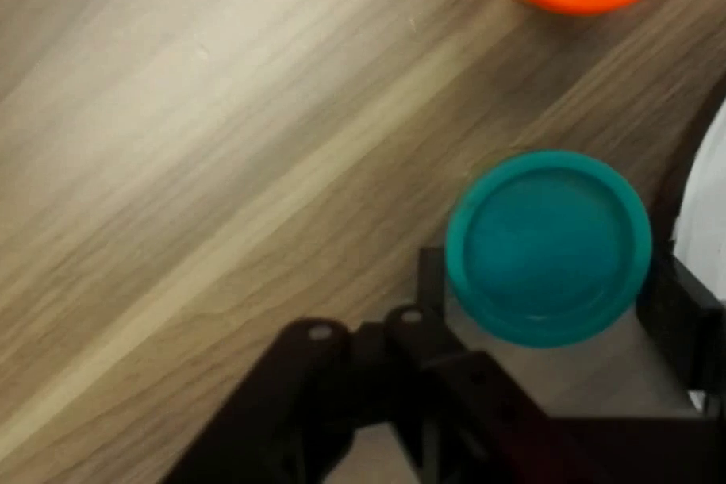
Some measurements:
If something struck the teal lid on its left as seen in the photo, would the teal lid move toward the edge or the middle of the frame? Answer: The edge.
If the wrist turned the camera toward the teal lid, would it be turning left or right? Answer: Right.
